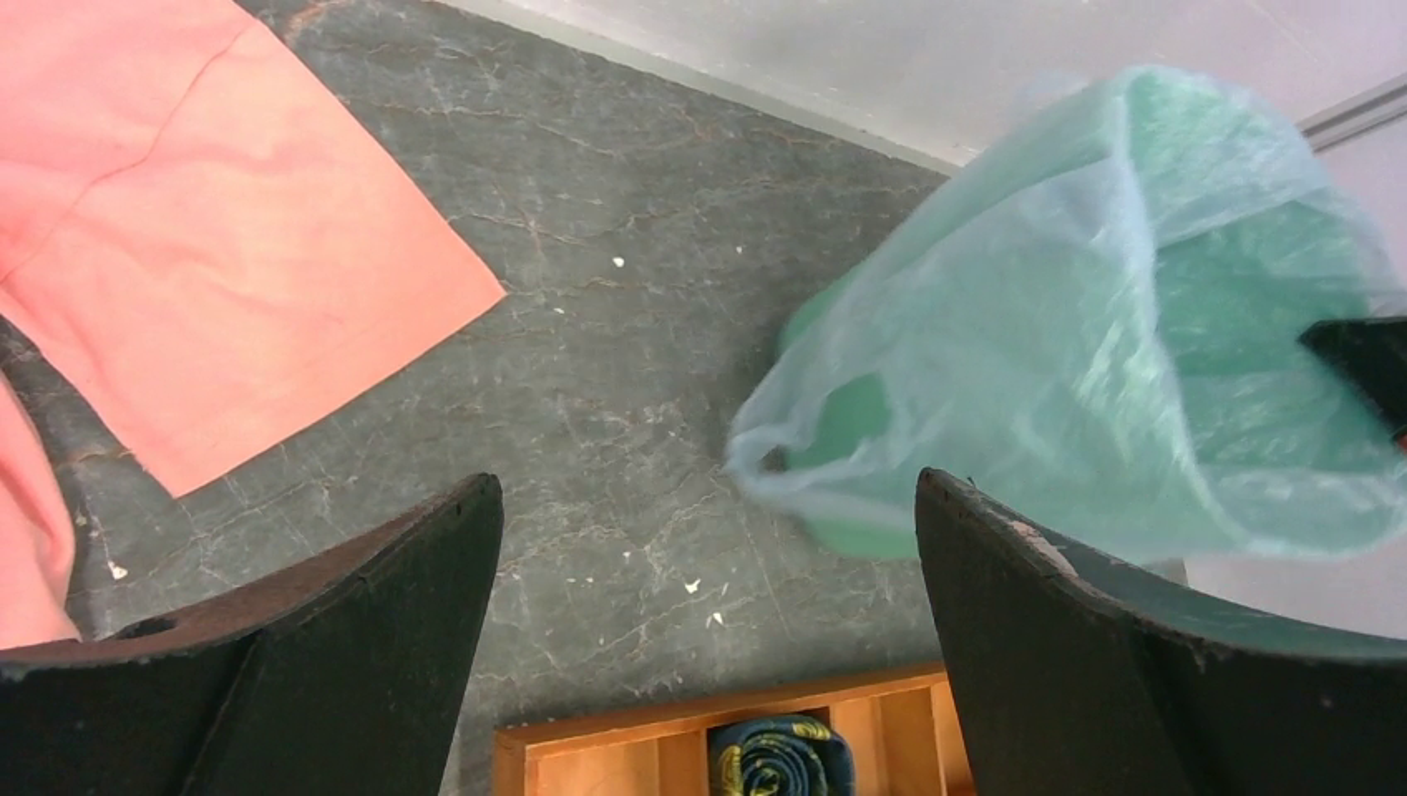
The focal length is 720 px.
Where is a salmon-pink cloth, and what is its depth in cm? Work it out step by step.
Position in the image: (199, 232)
Opposite edges: (38, 347), (322, 84)
Size in the image = sqrt((322 - 38)^2 + (347 - 84)^2) = 387 px
True size: about 17.9 cm
Depth = focal length * true size / size in the image = 720 * 17.9 / 387 = 33.3 cm
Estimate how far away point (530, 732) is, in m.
0.336
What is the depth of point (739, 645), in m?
0.428
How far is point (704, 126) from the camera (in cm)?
51.5
